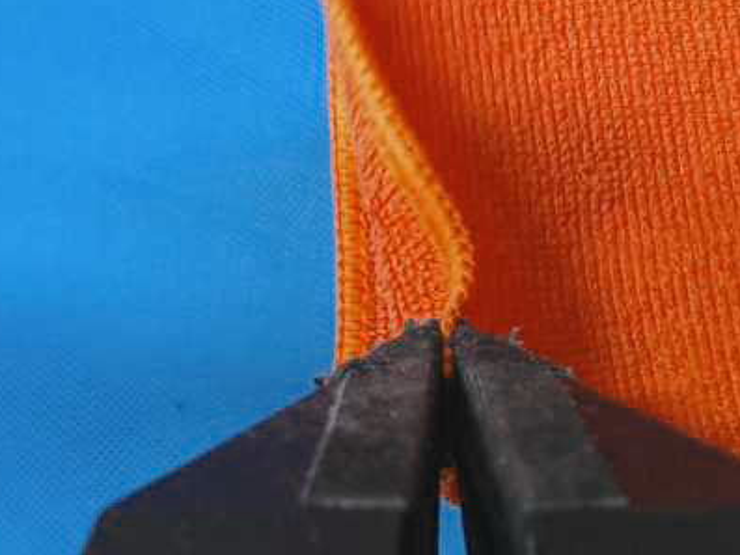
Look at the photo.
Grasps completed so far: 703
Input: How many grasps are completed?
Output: 703 grasps
Input: Depth-wise, which is further back, the spot at pixel 323,449 or the spot at pixel 532,161?
Output: spot at pixel 532,161
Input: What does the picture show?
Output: Dark gripper jaws are closed around the stitched edge of an orange ribbed cloth against a blue surface.
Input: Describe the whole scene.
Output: An orange textured cloth with a stitched border fills the right side of the view, and a plain blue surface fills the left. Two dark gripper fingers reach up from the bottom and meet at the cloth's raised edge.
Input: Find the depth of the spot at pixel 651,256. Answer in cm. Leave out the unit.
Output: 17.6
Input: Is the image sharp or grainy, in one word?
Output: Grainy
Input: The spot at pixel 552,392 vs the towel @ 698,103: is the first one farther from the camera?
Output: no
